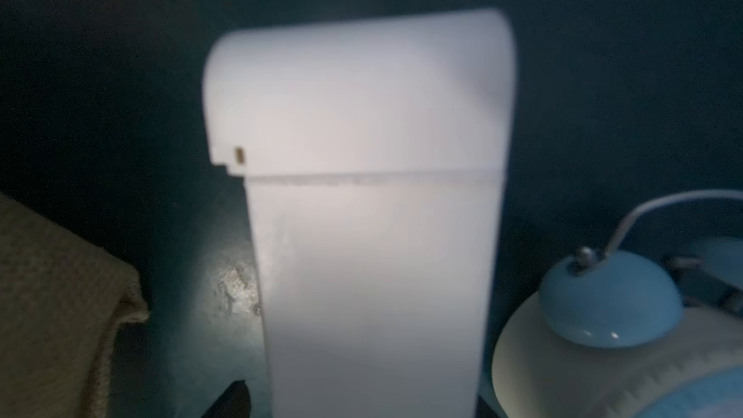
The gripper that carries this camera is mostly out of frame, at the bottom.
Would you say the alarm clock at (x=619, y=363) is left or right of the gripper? right
